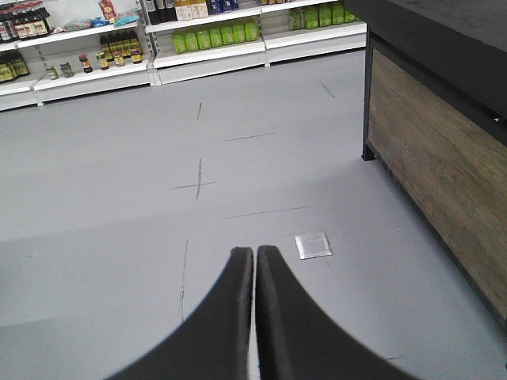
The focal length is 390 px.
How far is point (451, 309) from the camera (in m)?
1.14
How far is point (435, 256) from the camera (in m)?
1.31
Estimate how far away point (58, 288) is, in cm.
143.7
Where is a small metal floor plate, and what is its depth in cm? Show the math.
Location: (312, 245)
Opposite edges: (297, 247), (328, 242)
Apparent span = sqrt((328 - 297)**2 + (247 - 242)**2) = 31 px
True span ~ 11.5 cm
Depth = focal length * true span / apparent span = 390 * 11.5 / 31 = 144.7 cm
